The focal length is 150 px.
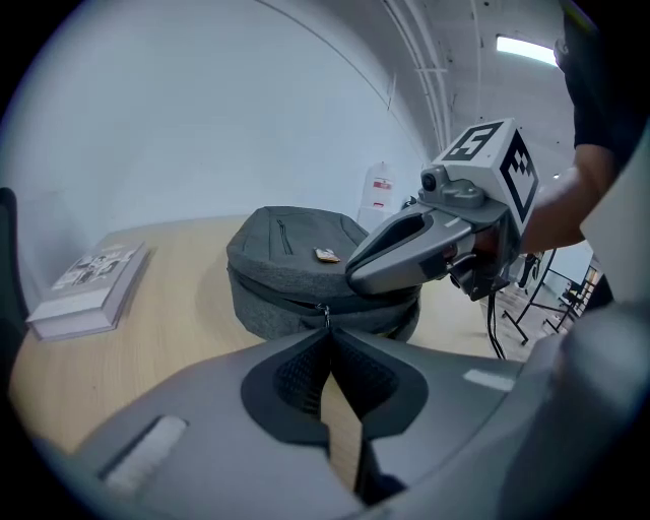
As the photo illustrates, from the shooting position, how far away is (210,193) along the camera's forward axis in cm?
58.1

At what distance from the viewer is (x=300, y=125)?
743 mm

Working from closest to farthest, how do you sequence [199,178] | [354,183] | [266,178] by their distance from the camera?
[199,178]
[266,178]
[354,183]

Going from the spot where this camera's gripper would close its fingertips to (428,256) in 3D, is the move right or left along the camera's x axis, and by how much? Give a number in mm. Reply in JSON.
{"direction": "right", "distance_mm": 55}

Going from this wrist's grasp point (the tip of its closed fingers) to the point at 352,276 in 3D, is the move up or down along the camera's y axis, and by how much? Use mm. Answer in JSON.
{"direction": "up", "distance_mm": 39}

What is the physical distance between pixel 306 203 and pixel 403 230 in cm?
96.9

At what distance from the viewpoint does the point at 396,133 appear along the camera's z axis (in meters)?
1.580

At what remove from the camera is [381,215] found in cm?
141.9

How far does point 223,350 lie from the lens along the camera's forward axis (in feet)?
0.405

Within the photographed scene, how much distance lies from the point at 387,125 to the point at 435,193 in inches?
79.17

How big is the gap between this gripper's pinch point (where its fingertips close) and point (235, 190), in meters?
0.815

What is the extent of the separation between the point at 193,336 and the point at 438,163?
31.2 centimetres

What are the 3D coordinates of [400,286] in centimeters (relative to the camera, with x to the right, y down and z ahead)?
(5.0, 2.0, 9.7)

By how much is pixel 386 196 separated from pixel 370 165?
1.227 ft

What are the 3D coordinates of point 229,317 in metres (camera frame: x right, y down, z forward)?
(-0.121, 0.074, 0.163)

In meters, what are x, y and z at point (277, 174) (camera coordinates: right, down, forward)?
(-0.281, -0.474, 0.789)

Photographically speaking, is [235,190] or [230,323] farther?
[235,190]

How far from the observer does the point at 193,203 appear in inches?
21.24

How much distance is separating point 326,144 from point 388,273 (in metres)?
1.165

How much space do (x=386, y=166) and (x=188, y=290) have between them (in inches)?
65.40

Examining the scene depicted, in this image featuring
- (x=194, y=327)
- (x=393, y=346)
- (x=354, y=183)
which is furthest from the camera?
(x=354, y=183)

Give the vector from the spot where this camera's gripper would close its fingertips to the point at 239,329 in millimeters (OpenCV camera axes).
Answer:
(-108, 29, 42)

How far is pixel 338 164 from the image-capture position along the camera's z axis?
1098 millimetres

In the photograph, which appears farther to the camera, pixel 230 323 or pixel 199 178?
pixel 199 178

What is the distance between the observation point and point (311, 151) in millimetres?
881

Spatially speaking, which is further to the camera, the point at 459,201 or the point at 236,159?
the point at 236,159

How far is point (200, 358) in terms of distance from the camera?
108mm
